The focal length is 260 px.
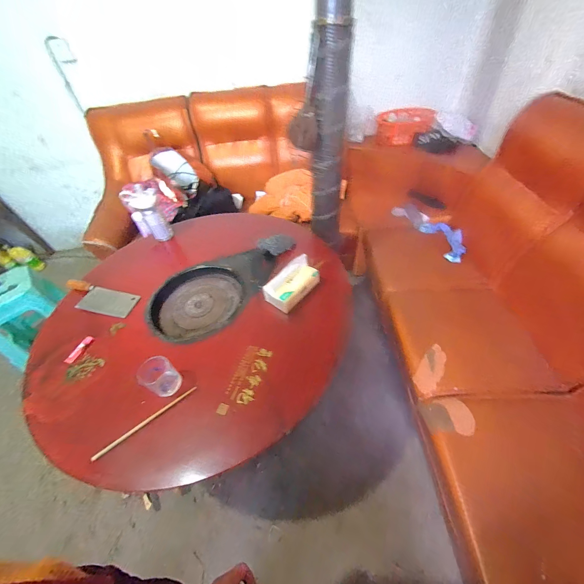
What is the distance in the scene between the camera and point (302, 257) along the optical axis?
2.499 feet

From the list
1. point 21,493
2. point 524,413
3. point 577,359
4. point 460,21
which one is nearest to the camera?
point 577,359

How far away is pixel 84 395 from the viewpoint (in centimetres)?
66.5

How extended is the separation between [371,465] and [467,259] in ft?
3.21

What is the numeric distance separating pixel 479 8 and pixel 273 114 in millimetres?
1114

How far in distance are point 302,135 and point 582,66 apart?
1053mm

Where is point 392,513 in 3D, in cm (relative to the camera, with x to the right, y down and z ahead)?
(35.7, 78.0, 96.4)

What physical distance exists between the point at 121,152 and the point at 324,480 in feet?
6.08

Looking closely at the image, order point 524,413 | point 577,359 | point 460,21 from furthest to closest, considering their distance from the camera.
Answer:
point 460,21 → point 524,413 → point 577,359

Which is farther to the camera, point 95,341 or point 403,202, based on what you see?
point 403,202

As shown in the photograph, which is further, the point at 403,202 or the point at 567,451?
the point at 403,202

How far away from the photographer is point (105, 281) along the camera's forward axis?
3.168ft

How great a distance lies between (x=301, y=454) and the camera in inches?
42.00

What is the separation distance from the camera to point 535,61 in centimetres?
106.8

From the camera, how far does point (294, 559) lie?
2.963ft

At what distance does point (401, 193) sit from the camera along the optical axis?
4.837ft

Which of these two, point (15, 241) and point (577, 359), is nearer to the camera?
point (577, 359)

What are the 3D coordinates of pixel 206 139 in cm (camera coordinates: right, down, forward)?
(-51.6, -92.9, 156.4)

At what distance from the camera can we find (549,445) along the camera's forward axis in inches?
33.05

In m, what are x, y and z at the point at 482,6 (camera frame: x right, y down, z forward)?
(0.907, -1.367, 1.213)

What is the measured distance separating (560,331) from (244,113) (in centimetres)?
183.1

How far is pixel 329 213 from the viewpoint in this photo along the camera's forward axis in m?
0.99

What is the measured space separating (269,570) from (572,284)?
4.459 feet
